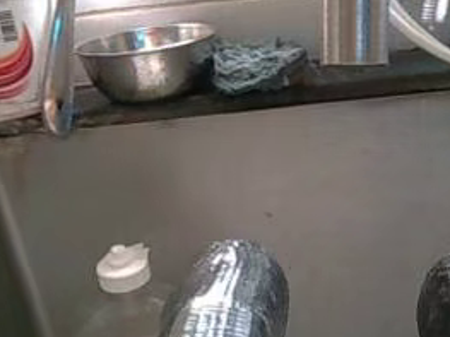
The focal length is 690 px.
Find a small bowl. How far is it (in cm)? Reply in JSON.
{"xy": [151, 64], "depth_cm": 40.0}
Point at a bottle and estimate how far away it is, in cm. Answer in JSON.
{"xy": [120, 332], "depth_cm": 40.1}
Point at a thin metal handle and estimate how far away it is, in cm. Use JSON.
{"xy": [59, 110], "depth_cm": 40.6}
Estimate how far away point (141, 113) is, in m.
0.405
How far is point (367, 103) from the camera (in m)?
0.412
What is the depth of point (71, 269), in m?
0.451
